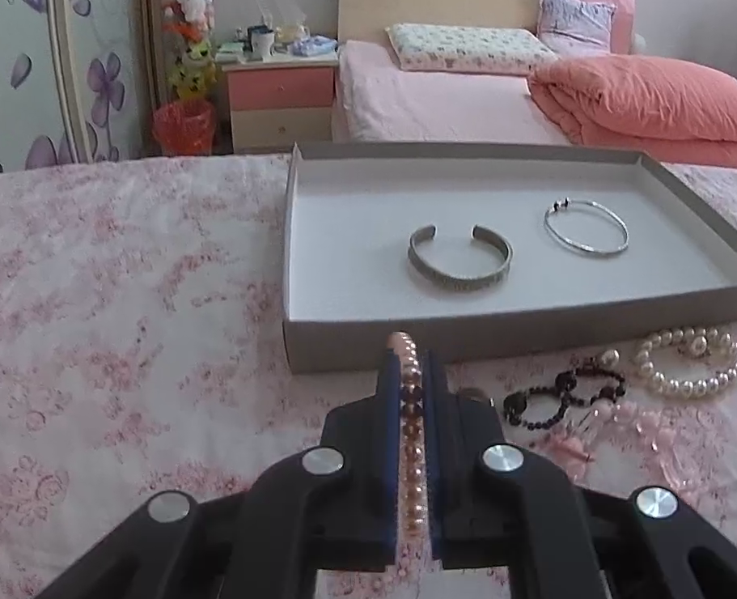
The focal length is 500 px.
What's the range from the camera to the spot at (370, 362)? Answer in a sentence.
That's 24.4 cm.
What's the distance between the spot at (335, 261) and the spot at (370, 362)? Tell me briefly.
About 9.4 cm, straight-line.
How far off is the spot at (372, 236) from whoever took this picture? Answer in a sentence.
That's 34.0 cm.
